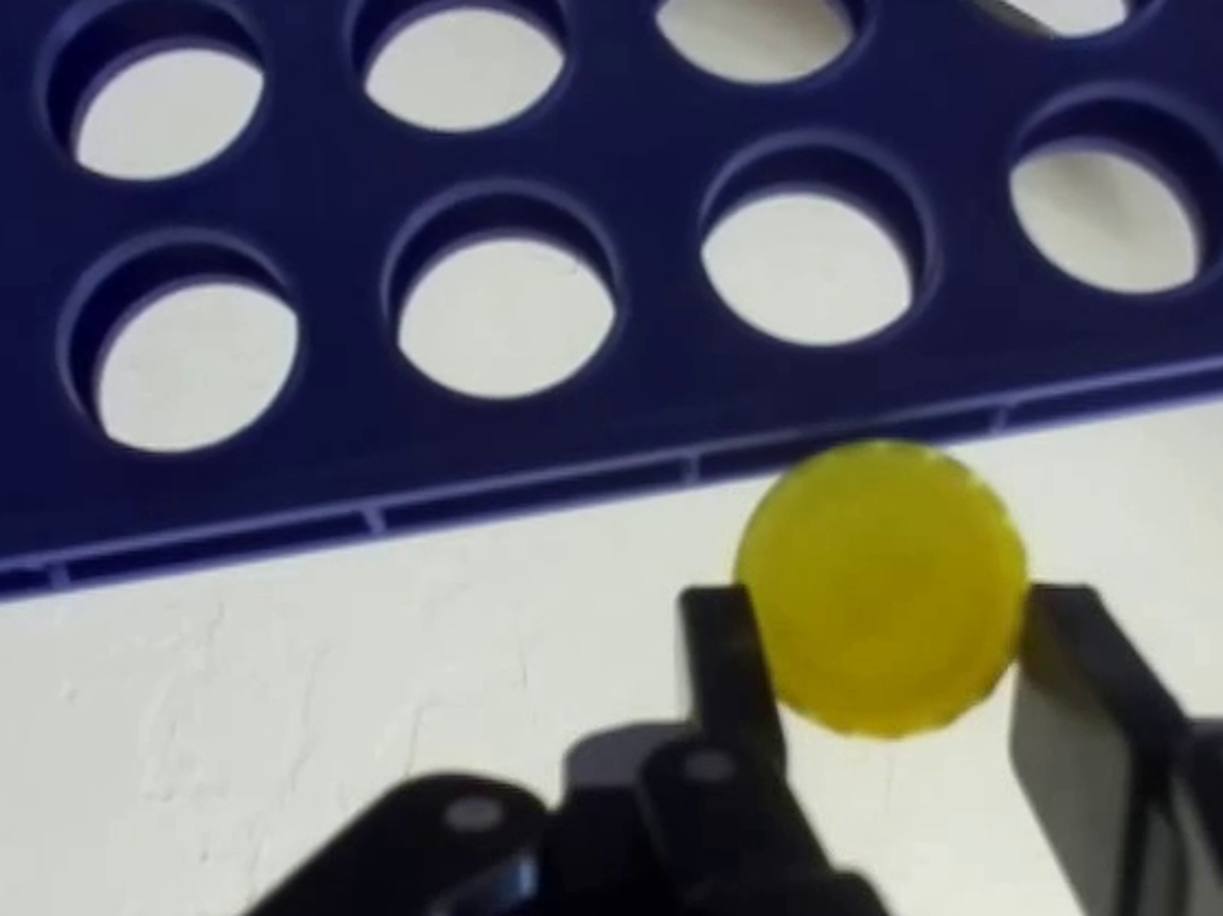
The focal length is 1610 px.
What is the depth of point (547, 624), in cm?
41.0
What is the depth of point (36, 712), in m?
0.30
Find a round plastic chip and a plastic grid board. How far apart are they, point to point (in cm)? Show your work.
Round plastic chip: pixel (874, 559), depth ≈ 16.3 cm
Plastic grid board: pixel (27, 251), depth ≈ 17.6 cm
Gap in the image plane ≈ 9.6 cm
Depth gap = 17.6 - 16.3 = 1.3 cm
Total distance = √(gap in the image plane² + depth gap²) = √(9.6² + 1.3²) = 9.7 cm
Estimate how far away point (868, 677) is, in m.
0.16
